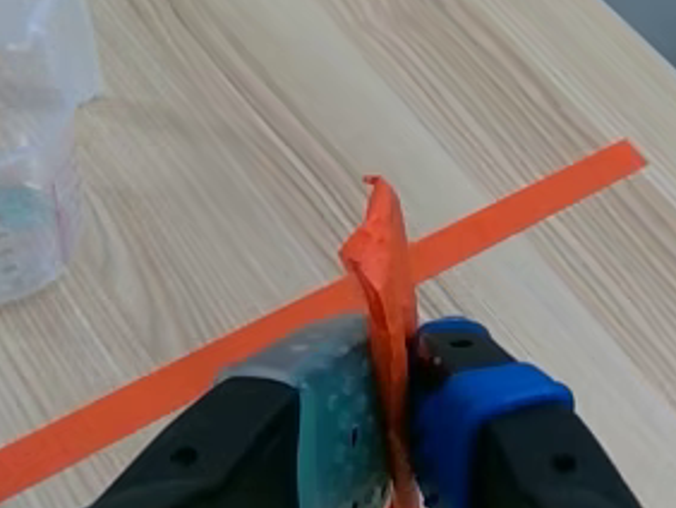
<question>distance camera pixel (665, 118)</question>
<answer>about 0.487 m</answer>
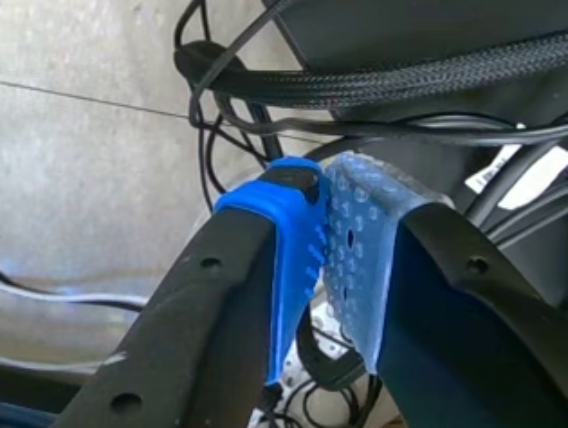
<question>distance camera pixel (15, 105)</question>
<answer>about 0.815 m</answer>
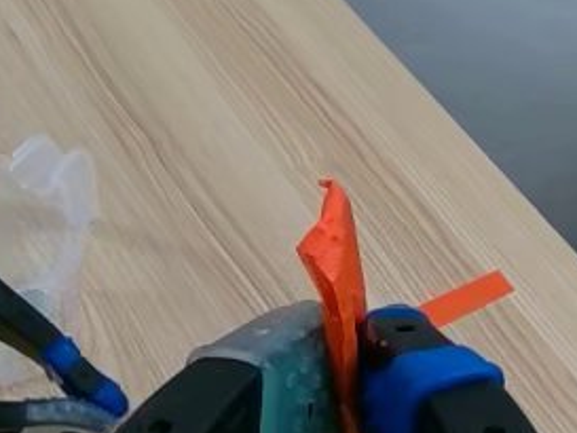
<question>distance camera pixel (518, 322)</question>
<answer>about 0.519 m</answer>
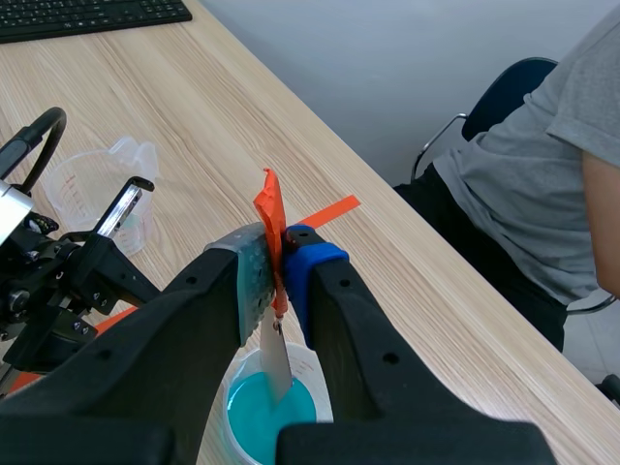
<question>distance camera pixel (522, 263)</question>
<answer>about 0.694 m</answer>
